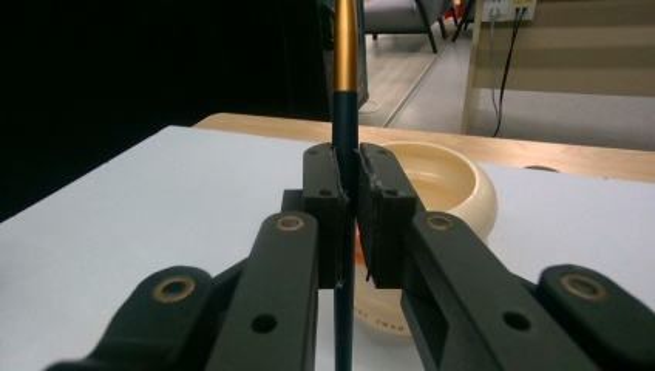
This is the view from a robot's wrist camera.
Figure out whether the point at 558,121 or the point at 285,51 is nearer the camera.
Options: the point at 558,121 | the point at 285,51
-> the point at 285,51
Calculate the distance from the point at 45,223 to the point at 447,142.
Options: 0.5 metres | 0.7 metres | 0.4 metres | 0.2 metres
-> 0.5 metres
From the point at 285,51, how far is the point at 558,121?
Options: 0.5 metres | 0.9 metres | 1.5 metres | 2.6 metres
-> 1.5 metres
